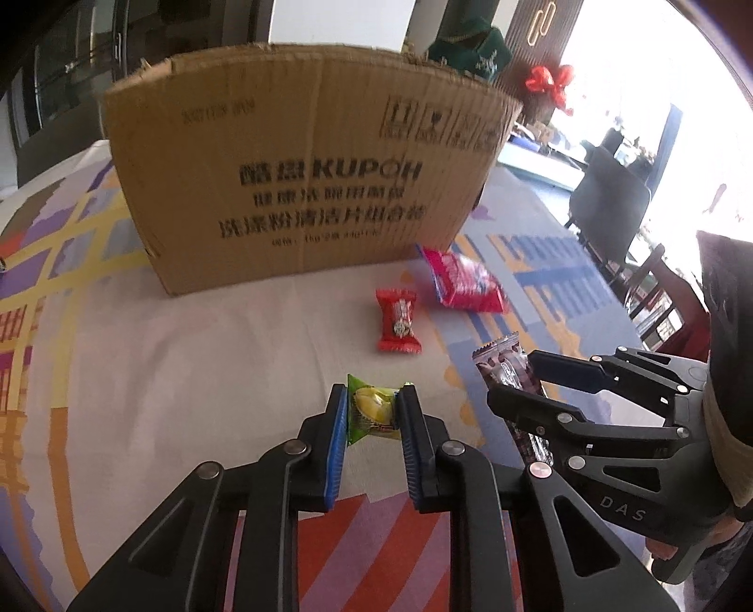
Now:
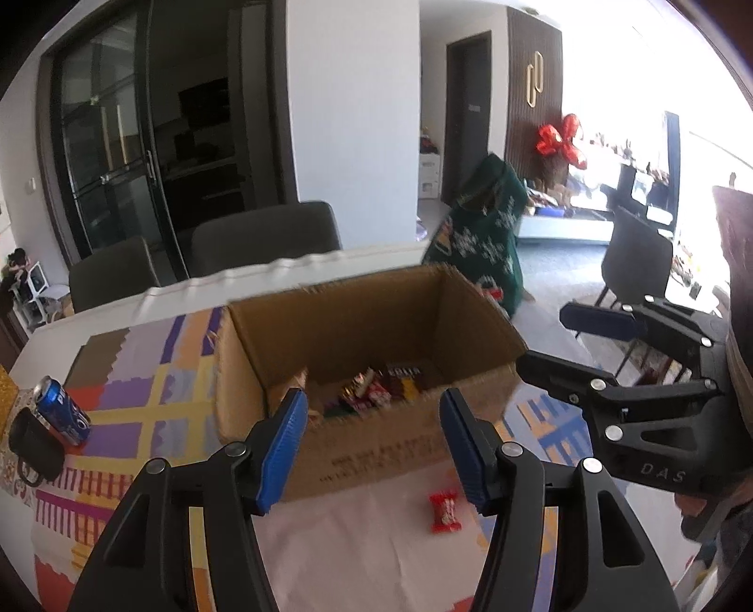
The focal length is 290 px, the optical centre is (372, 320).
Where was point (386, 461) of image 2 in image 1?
[319, 207]
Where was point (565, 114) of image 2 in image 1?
[563, 63]
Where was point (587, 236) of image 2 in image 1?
[558, 179]
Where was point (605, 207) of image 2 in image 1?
[582, 159]
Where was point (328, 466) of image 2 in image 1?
[233, 184]
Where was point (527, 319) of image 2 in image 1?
[497, 177]
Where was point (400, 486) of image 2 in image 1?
[334, 282]
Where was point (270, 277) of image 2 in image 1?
hidden
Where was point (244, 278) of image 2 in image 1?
hidden
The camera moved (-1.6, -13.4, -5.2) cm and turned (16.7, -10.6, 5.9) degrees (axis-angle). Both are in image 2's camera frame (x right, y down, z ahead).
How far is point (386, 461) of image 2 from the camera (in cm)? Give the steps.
Same point in image 1: (319, 207)
Lens distortion: too large to triangulate
Depth ≈ 22.5 cm
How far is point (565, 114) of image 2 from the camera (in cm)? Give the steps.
Same point in image 1: (563, 63)
Lens distortion: too large to triangulate
Depth ≈ 171.2 cm
